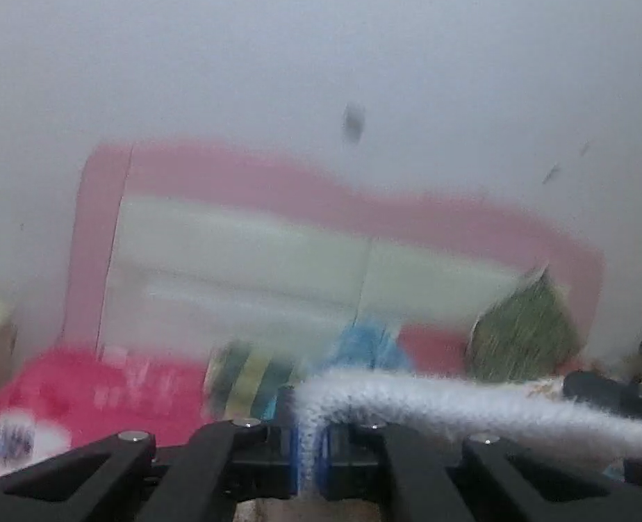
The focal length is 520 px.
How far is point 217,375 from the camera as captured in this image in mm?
1165

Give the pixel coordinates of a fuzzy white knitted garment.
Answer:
(474, 416)

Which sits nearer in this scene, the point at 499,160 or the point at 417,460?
the point at 417,460

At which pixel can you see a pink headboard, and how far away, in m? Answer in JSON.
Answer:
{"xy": [342, 246], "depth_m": 1.301}

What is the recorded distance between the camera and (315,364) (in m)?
1.274

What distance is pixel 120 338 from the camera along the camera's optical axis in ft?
4.147

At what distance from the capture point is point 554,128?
1.371m

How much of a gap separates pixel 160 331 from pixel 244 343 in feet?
0.709

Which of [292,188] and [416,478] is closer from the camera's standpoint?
[416,478]

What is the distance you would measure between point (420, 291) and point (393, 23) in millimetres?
707

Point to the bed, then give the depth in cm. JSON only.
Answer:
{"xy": [78, 406], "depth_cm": 95.6}

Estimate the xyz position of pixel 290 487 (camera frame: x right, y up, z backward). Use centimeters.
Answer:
(-0.6, -4.4, -9.5)

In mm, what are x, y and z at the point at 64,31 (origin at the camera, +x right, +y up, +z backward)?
(-659, 600, -1134)

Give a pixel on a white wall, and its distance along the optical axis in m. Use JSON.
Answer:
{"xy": [231, 10], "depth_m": 1.195}

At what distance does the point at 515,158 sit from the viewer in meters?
1.370

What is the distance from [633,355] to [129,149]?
172.8 cm

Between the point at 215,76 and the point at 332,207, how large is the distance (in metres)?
0.447

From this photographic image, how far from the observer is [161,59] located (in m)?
1.198

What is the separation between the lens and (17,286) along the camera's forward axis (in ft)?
4.084

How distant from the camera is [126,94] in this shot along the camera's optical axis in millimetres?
1203
